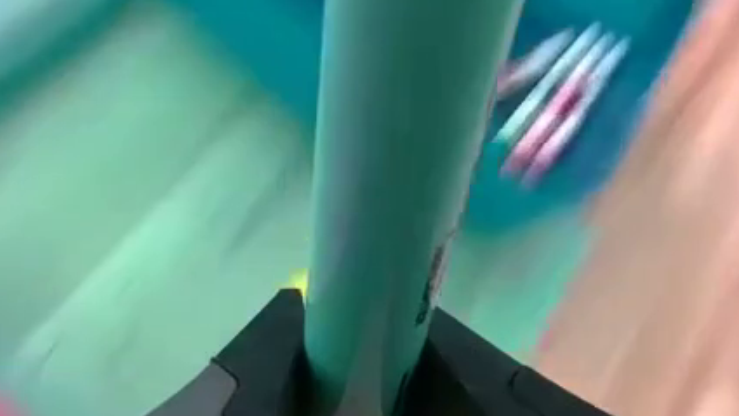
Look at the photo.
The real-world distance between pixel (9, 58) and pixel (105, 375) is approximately 0.15 meters.
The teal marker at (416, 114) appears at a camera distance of 0.06 meters.
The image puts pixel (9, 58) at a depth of 0.23 meters.
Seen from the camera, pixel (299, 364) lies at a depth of 0.08 meters.
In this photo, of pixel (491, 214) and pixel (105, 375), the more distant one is pixel (491, 214).
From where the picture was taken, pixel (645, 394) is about 0.29 meters away.
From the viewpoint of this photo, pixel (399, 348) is 0.08 meters away.
